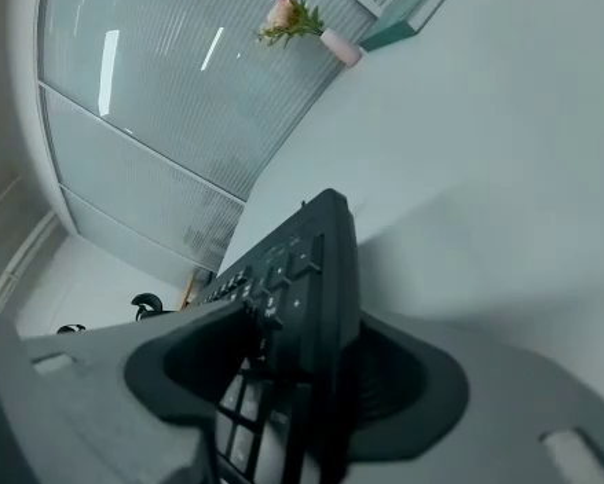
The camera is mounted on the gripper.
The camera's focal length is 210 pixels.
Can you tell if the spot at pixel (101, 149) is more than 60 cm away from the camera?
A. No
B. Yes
B
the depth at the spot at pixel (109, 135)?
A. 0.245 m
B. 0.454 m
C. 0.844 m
C
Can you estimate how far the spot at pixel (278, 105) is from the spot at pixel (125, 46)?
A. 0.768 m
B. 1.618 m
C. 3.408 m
A
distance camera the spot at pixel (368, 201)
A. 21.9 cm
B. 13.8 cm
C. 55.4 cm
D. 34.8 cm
A
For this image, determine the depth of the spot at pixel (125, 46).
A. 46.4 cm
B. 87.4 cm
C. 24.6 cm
A
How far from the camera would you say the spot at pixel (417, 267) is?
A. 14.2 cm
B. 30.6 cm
A
